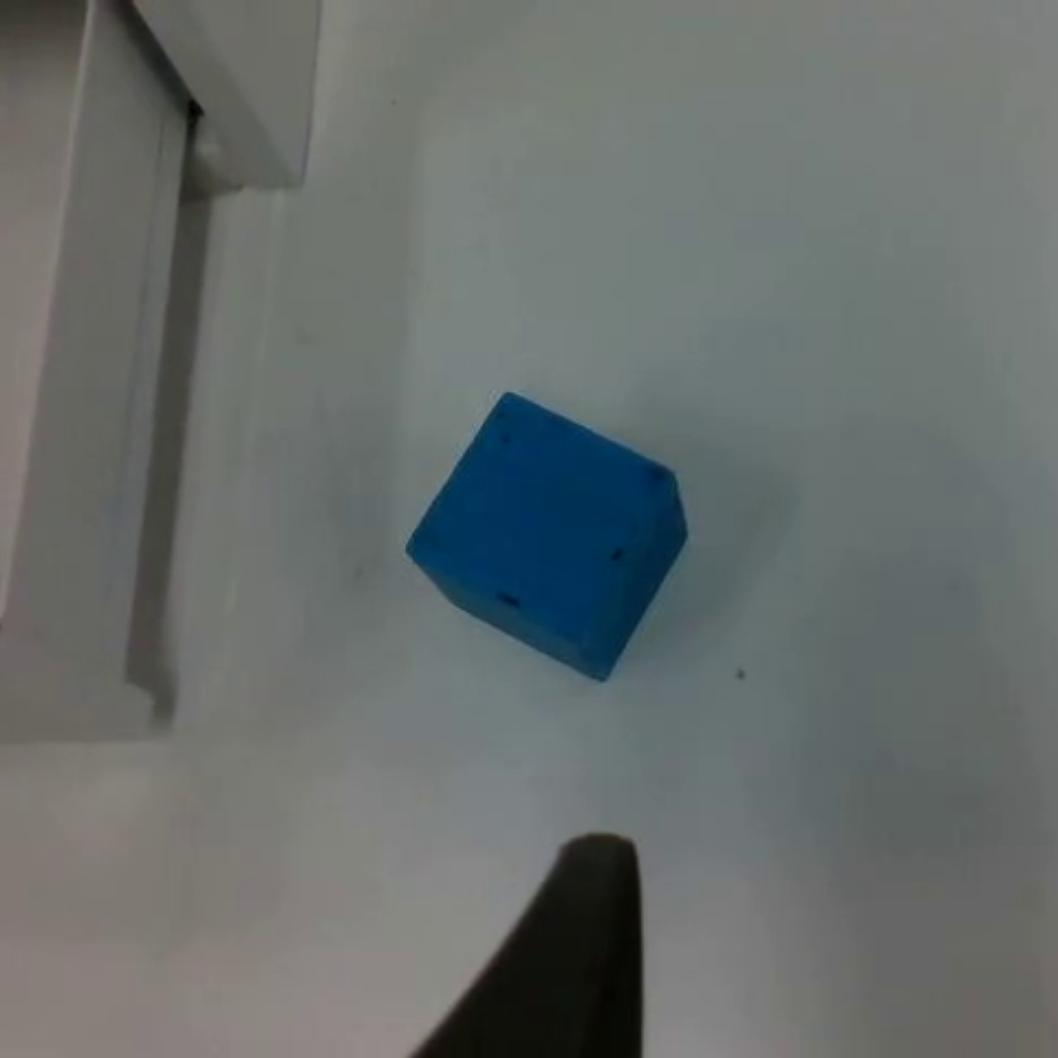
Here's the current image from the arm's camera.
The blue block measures 6.1 centimeters across.
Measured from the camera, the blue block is 32.5 centimeters away.
